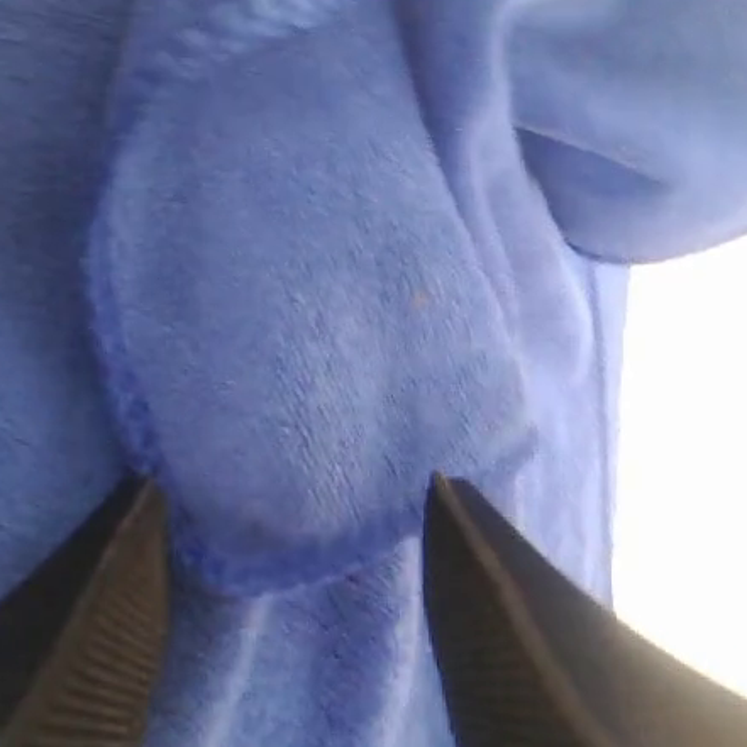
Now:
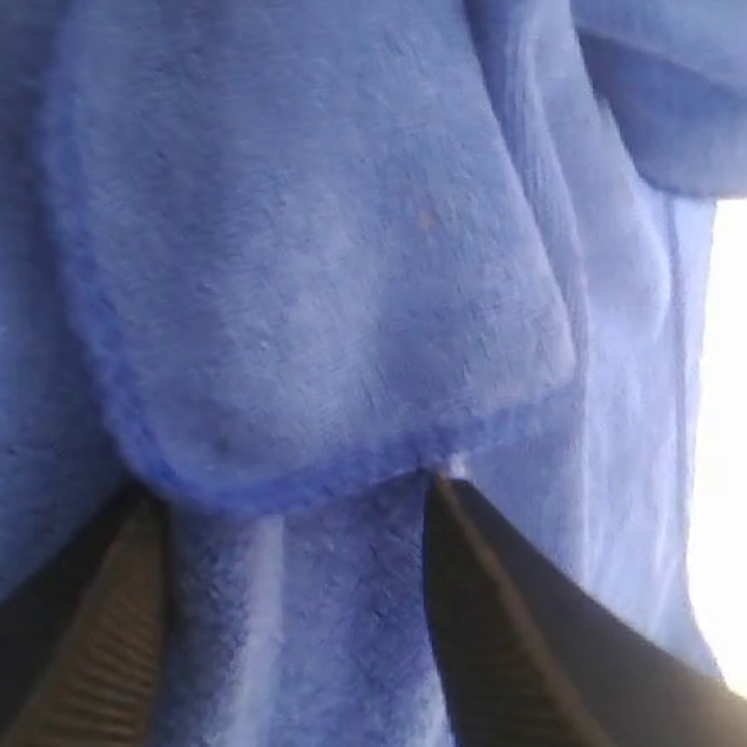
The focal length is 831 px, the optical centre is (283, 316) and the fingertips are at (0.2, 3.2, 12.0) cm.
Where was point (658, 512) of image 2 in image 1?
[585, 538]
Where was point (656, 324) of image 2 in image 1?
[579, 368]
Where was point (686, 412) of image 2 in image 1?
[608, 447]
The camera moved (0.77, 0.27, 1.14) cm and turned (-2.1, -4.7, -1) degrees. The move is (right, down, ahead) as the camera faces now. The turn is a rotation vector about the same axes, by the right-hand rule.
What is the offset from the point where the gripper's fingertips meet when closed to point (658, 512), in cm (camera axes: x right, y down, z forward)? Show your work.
Same point in image 1: (585, 538)
Lens distortion: small
With the camera's turn undone = (585, 538) rotated by (2.1, 4.7, 1) degrees = (658, 519)
Parallax in y = 519 − 512 = 7 px, too small to triangulate
Estimated depth ≈ 22.6 cm
Right of the camera = (x − centre x) × depth / focal length = (658 − 283) × 22.6 / 831 = 10.2 cm
Down from the camera = (y − centre y) × depth / focal length = (512 − 316) × 22.6 / 831 = 5.3 cm
From the fingertips = (right, down, depth) − fingertips = (10.2, 5.3, 22.6) − (0.2, 3.2, 12.0) = (10.0, 2.1, 10.6) cm
Between the fingers? no
